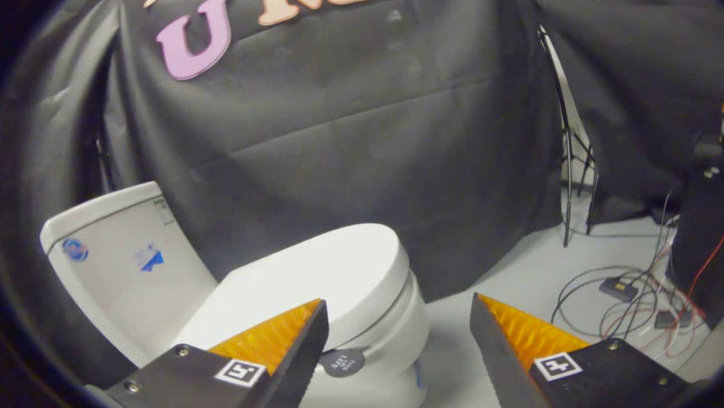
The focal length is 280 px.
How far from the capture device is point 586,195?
3.529 ft

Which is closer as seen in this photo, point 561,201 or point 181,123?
point 181,123

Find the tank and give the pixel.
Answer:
(119, 264)

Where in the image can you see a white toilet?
(359, 382)

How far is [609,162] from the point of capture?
71.2 cm

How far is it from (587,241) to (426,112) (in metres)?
0.81

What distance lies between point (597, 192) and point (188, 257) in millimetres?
1389

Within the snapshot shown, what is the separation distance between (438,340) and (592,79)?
111.2cm

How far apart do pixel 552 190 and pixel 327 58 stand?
96.8cm

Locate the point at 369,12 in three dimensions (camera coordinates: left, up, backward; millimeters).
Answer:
(5, 635, -617)

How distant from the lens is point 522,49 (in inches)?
25.31

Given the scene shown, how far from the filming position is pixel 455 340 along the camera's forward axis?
2.146 ft

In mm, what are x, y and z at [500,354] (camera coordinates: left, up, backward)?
(-55, -73, -89)

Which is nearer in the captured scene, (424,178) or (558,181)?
(424,178)

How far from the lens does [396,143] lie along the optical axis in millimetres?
724

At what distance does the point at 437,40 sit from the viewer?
25.03 inches

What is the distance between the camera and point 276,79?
0.68m

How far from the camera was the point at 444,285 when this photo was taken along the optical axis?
0.86 meters

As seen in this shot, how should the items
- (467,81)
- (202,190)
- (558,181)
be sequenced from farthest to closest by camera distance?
(558,181) → (202,190) → (467,81)
